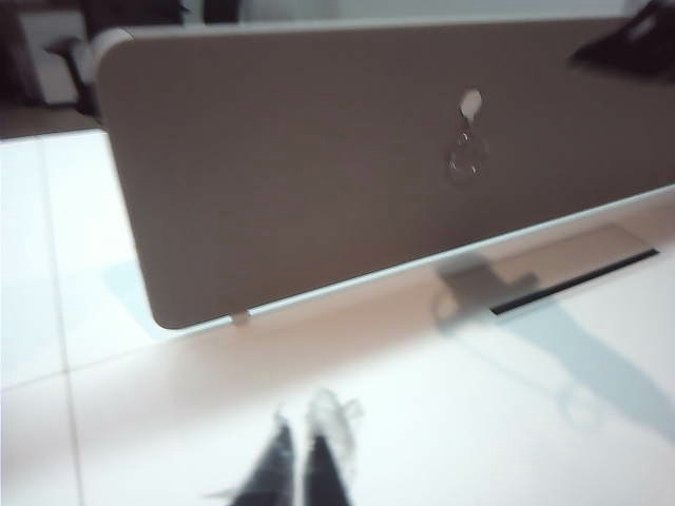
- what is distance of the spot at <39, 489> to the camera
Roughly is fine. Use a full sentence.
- The depth of the spot at <39, 489> is 17 in.
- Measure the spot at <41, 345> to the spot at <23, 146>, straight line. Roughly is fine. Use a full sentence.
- The spot at <23, 146> lies at a distance from the spot at <41, 345> of about 25 in.
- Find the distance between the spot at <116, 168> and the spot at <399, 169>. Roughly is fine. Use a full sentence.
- Taking depth into account, the spot at <116, 168> and the spot at <399, 169> are 13 in apart.
